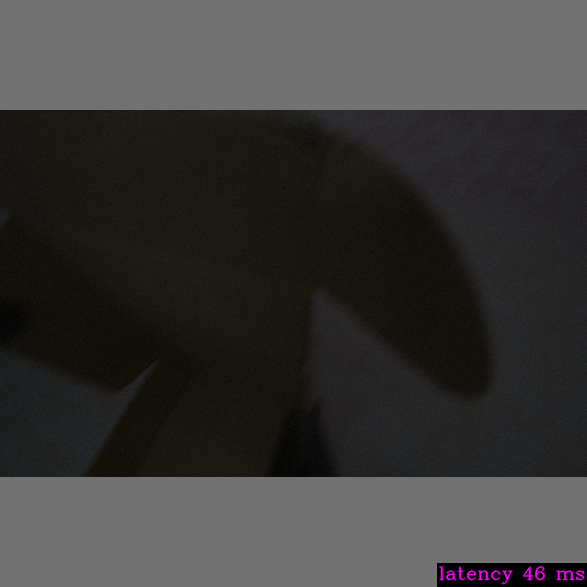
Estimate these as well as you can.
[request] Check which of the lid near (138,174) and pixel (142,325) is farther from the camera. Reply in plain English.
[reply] Farther: pixel (142,325)
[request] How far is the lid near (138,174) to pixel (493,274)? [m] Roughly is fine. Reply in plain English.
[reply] They're about 0.45 meters apart.
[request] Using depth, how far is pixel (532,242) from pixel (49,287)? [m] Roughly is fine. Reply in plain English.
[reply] Looks like 0.58 meters.
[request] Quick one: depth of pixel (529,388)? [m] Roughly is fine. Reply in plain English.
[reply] 0.27 meters or so.
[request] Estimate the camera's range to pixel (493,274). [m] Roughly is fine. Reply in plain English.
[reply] Somewhere near 0.36 meters.
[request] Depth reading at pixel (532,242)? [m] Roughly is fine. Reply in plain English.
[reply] Depth: 0.39 meters.
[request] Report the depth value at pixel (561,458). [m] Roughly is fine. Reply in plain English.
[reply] That's 0.24 meters.
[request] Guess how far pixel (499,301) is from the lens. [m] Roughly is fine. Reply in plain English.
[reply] It's 0.33 meters away.
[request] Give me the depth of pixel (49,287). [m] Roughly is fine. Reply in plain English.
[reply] Roughly 0.13 meters.
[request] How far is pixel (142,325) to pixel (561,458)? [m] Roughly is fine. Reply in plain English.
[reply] Just about 0.39 meters.
